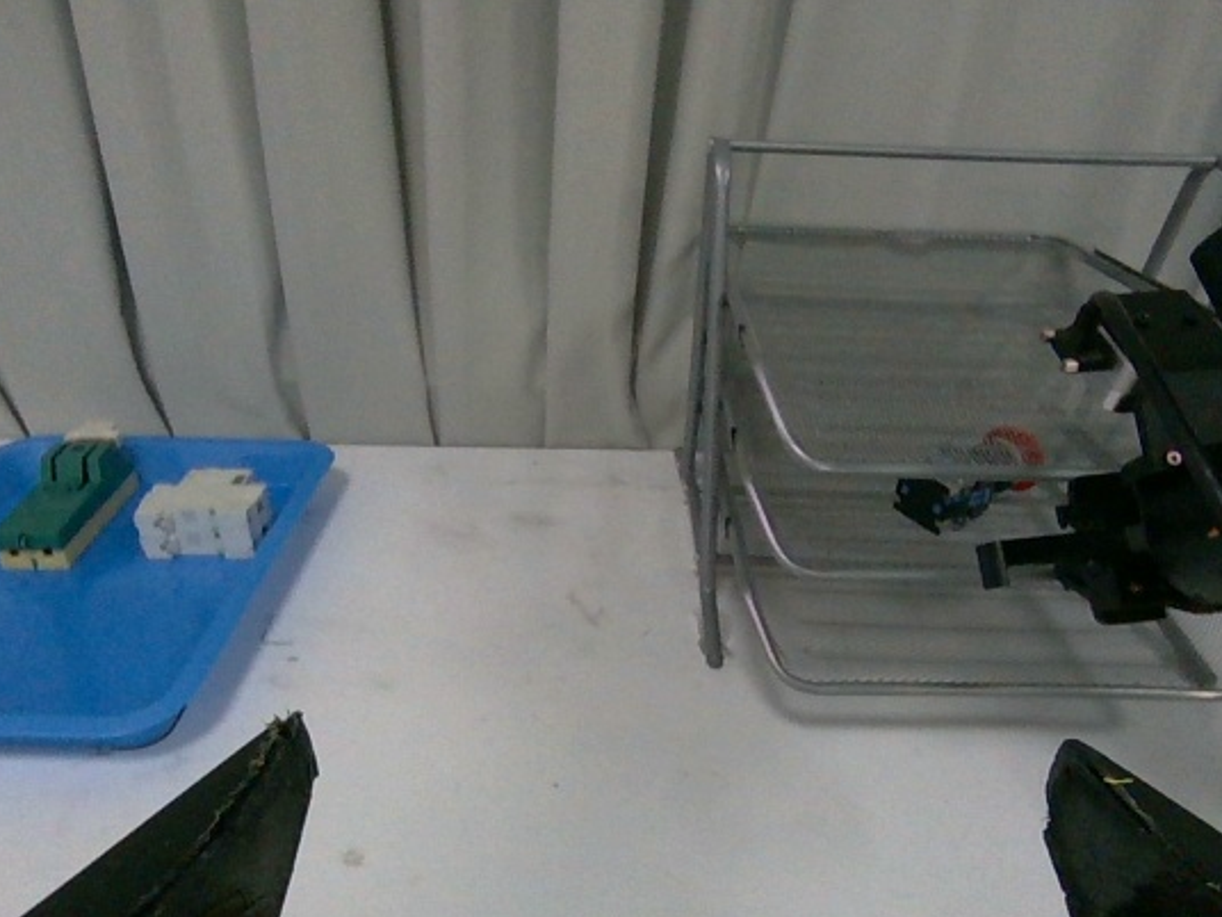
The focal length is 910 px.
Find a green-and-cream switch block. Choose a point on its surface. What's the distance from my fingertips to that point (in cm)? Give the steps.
Where the fingertips would meet: pixel (663, 731), depth ≈ 10.2 cm
Green-and-cream switch block: pixel (67, 493), depth ≈ 62.8 cm
Ahead = object depth - fingertip depth = 62.8 - 10.2 = 52.6 cm
Right of the fingertips ≈ -36.8 cm
Down from the fingertips ≈ -5.3 cm
Total distance = √(ahead² + right² + down²) = √(52.6² + (-36.8)² + (-5.3)²) = 64.4 cm
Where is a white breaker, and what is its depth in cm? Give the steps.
Position in the image: (204, 516)
Edge pixels: (135, 514), (272, 514)
Apparent size = 272 - 135 = 137 px
True size ≈ 8.6 cm
Depth = focal length · true size / apparent size = 910 · 8.6 / 137 = 57.1 cm
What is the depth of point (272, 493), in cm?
68.1
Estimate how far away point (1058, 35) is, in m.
0.586
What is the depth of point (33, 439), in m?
0.711
